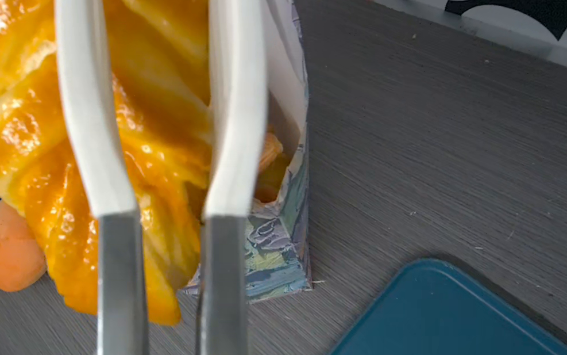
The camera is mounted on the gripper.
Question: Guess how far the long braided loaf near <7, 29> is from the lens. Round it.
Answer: Roughly 10 cm.

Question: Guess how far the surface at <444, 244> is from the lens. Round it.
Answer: Roughly 45 cm.

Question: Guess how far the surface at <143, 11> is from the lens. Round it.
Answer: Roughly 10 cm.

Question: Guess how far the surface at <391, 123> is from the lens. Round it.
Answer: Roughly 50 cm.

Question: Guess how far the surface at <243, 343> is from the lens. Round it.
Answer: Roughly 7 cm.

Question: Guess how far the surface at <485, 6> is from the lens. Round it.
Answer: Roughly 54 cm.

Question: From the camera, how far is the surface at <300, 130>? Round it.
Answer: Roughly 21 cm.

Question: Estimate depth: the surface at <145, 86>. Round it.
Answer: Roughly 10 cm.

